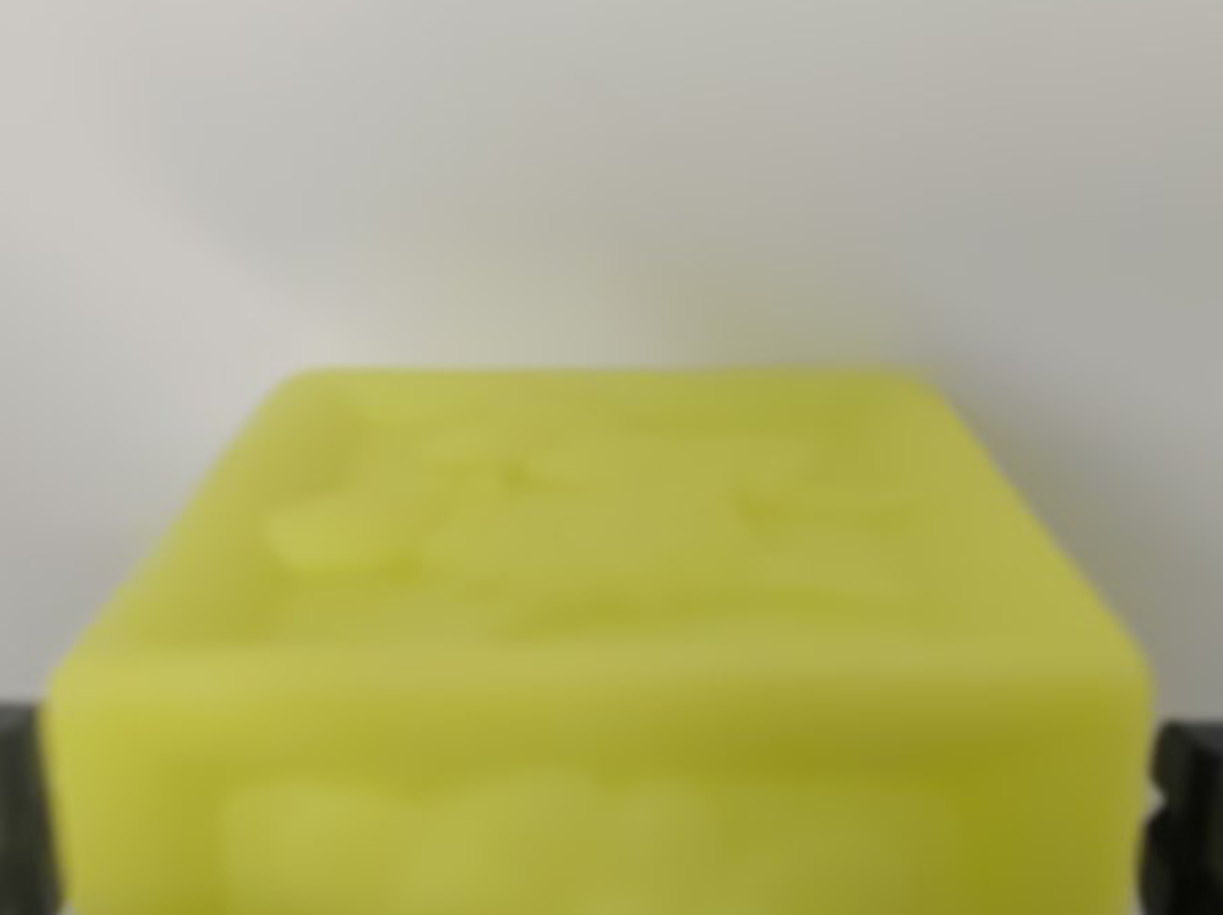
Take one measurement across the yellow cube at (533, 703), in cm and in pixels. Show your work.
Actual size ≈ 5.5 cm
Edge pixels: (44, 703), (1150, 703)
Apparent size = 1150 - 44 = 1106 px
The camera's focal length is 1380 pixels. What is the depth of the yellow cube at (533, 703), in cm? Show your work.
Depth = focal length × actual size / apparent size = 1380 × 5.5 / 1106 = 6.9 cm
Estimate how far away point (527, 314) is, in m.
0.12
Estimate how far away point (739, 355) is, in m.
0.12
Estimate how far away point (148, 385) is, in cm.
11.7
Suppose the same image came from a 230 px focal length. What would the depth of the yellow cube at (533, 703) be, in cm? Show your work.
Depth = focal length × actual size / apparent size = 230 × 5.5 / 1106 = 1.1 cm
